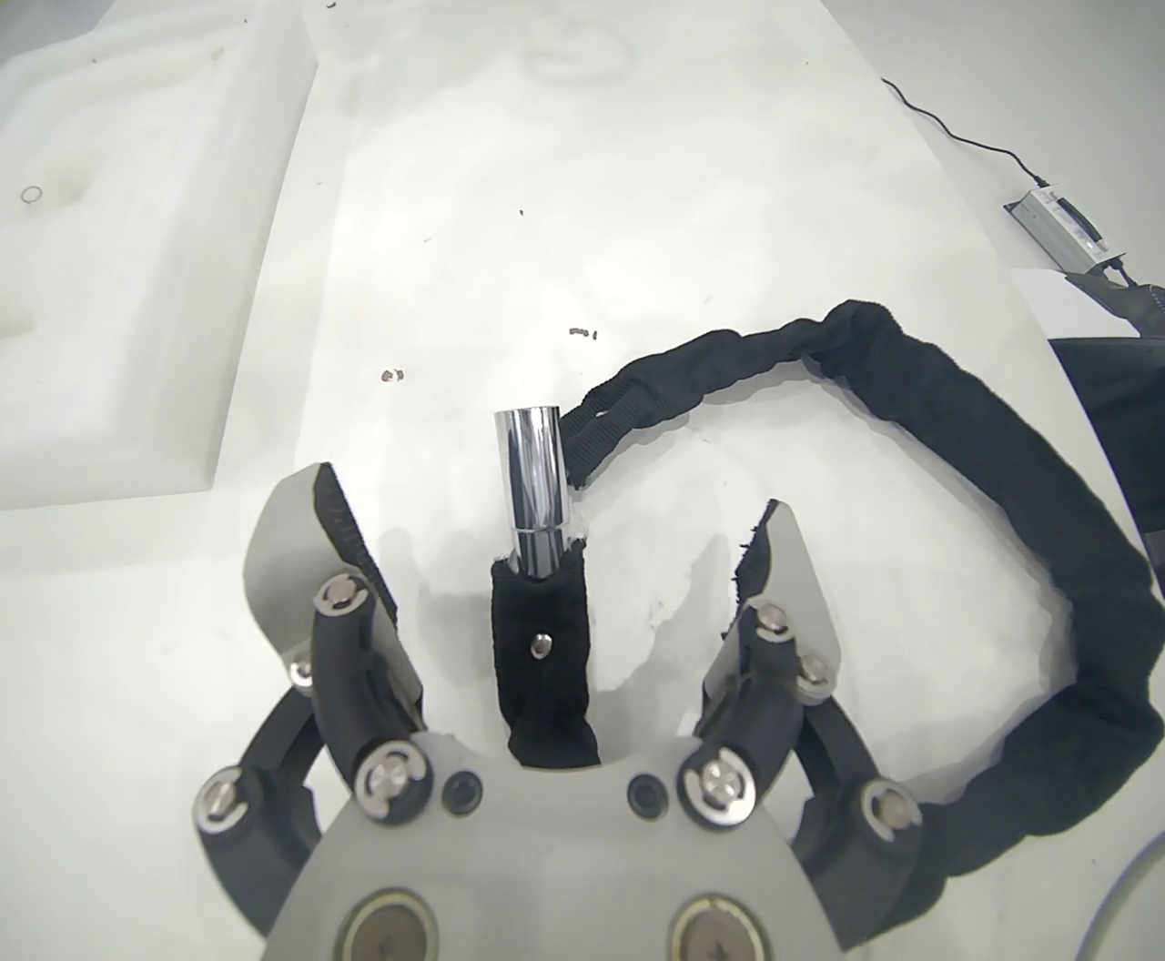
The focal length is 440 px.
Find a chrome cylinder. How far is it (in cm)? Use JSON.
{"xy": [528, 431], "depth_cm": 11.9}
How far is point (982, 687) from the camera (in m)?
0.129
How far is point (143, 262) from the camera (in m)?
0.149
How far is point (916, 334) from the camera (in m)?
0.177
